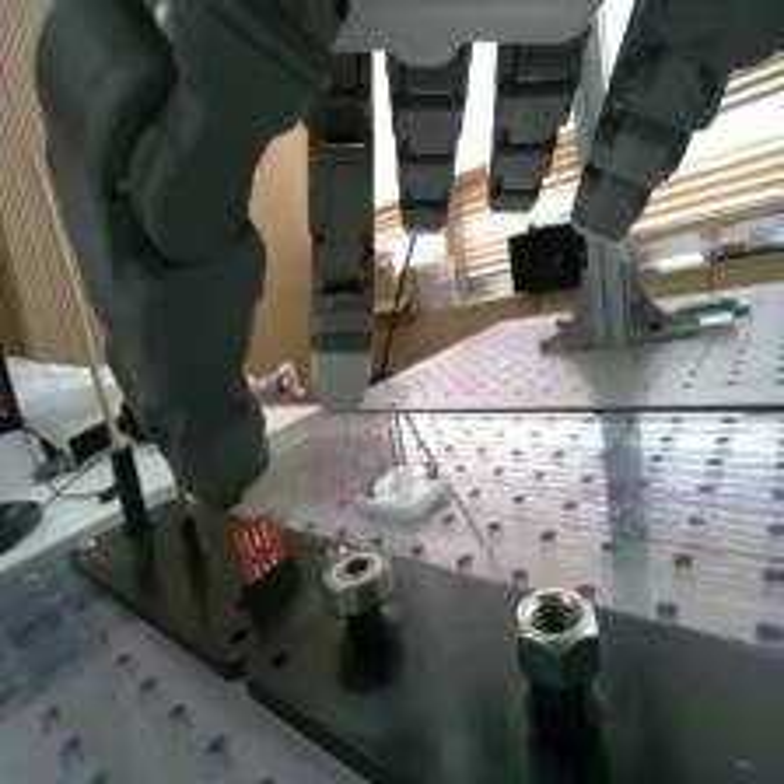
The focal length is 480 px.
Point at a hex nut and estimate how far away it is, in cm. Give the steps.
Position in the image: (561, 656)
Opposite edges: (519, 640), (596, 640)
Apparent size = 596 - 519 = 77 px
True size ≈ 1.7 cm
Distance from the camera = focal length * true size / apparent size = 480 * 1.7 / 77 = 10.6 cm
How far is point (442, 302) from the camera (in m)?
2.965
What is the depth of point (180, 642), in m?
0.186
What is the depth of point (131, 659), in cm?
19.0
